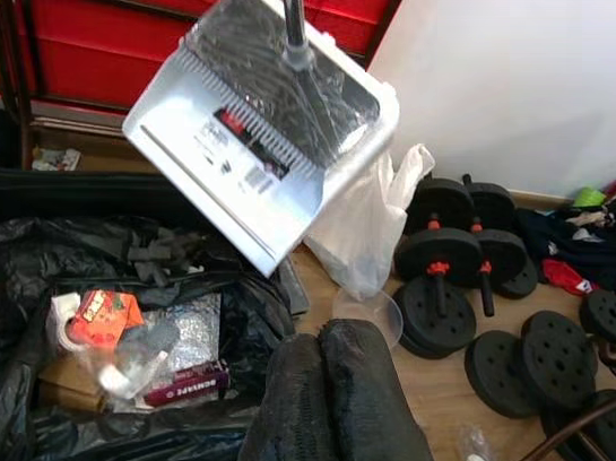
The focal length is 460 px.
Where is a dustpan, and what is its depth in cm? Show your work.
Location: (261, 121)
Edge pixels: (181, 41), (340, 192)
Size in the image = √((340 − 181)² + (192 − 41)²) = 219 px
Actual size ≈ 25.9 cm
Depth = focal length × actual size ÷ size in the image = 460 × 25.9 ÷ 219 = 54.4 cm
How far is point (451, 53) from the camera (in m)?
0.985
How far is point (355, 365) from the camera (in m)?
0.076
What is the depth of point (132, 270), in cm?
72.7
